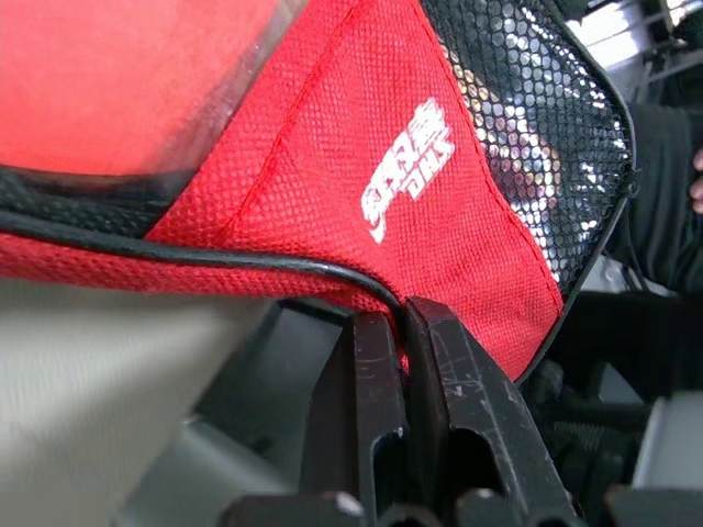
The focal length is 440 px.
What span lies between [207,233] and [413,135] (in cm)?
7.2

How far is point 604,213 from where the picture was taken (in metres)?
0.194

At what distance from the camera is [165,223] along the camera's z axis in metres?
0.066

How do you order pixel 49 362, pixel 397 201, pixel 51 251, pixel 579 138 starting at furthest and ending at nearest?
pixel 579 138
pixel 397 201
pixel 49 362
pixel 51 251

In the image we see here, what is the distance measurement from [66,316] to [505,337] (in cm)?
13.1

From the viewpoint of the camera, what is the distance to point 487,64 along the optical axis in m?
0.147

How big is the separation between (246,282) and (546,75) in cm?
14.8

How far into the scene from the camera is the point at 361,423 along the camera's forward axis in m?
0.060

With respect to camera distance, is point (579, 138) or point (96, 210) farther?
point (579, 138)

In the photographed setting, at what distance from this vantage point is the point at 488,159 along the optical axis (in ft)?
0.487

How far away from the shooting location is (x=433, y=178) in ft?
0.413

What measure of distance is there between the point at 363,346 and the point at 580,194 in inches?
5.71

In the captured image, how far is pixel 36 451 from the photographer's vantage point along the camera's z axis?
81 millimetres

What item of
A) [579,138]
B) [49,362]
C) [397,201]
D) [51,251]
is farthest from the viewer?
[579,138]

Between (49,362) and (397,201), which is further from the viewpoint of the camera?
(397,201)

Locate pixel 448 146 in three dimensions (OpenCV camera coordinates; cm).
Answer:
(2.9, -3.6, 13.1)

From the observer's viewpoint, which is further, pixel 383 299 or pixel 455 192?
pixel 455 192

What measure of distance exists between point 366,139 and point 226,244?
50 mm

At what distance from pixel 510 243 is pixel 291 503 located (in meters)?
0.121

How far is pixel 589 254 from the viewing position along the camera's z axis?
194 mm

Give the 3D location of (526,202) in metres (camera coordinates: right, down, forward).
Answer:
(0.065, -0.023, 0.161)

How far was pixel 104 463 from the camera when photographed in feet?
0.291

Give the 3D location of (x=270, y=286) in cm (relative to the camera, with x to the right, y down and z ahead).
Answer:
(-1.4, 0.4, 7.6)
